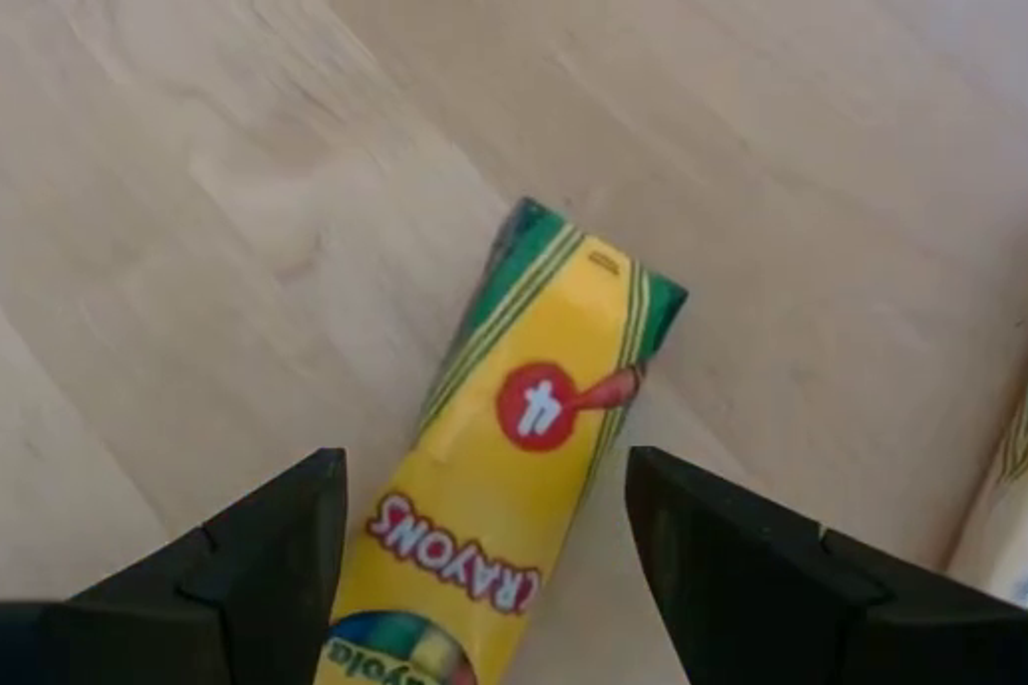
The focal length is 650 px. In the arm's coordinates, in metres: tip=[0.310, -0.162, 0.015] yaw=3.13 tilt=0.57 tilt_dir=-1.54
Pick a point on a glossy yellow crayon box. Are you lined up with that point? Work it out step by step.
Glossy yellow crayon box: at (457, 538)
Where the gripper would land: (486, 471)
Error right in the image ~ -0.006 m
Error up in the image ~ -0.011 m
Image right, in the arm's axes = (cos(yaw), sin(yaw)) = (cos(3.13), sin(3.13)) = (-1.000, 0.012)
Image up, in the arm's axes = (-sin(yaw), cos(yaw)) = (-0.012, -1.000)
Move = error right * image right + error up * image up = -0.006 * (-1.000, 0.012) + (-0.011) * (-0.012, -1.000) = (0.006, 0.011) m
New position = tip + move = (0.310, -0.162) + (0.006, 0.011) = (0.316, -0.151) m
Length of the move = sqrt(0.006**2 + 0.011**2) = 0.013 m
Lined up (within 0.02 m)? 0.013 < 0.02, so yes
